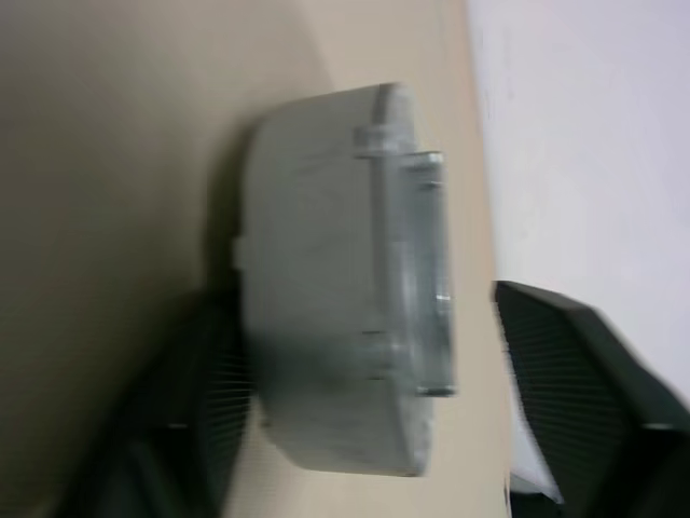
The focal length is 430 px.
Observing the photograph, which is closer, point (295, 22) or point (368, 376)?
point (368, 376)

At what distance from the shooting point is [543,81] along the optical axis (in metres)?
0.55

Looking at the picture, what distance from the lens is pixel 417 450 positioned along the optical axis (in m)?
0.09

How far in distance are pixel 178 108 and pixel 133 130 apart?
0.01m

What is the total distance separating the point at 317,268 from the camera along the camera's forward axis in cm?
7.5

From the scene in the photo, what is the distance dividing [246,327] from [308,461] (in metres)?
0.03

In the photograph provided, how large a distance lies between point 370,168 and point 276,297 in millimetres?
28

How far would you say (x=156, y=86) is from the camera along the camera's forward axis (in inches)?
3.06

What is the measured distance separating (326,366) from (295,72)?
0.285ft

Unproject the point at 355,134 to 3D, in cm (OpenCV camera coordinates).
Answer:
(0.2, -2.4, 8.0)

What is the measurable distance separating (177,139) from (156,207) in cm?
1.5

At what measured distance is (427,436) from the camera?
0.10 metres

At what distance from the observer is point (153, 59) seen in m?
0.08

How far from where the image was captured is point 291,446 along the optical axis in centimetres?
8.6

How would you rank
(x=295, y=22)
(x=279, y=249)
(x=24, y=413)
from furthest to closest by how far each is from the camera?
(x=295, y=22) > (x=279, y=249) > (x=24, y=413)

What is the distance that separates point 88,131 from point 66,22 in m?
0.02

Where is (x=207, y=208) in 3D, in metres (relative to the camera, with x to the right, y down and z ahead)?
(-0.029, -0.011, 0.088)

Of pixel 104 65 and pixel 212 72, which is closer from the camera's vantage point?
pixel 104 65

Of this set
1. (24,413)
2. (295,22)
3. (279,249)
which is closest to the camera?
(24,413)

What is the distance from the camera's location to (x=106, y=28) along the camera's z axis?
0.07m

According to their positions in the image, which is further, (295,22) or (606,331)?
(295,22)

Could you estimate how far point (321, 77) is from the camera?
135 mm

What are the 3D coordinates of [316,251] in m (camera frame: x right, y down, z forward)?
(-0.005, -0.002, 0.075)
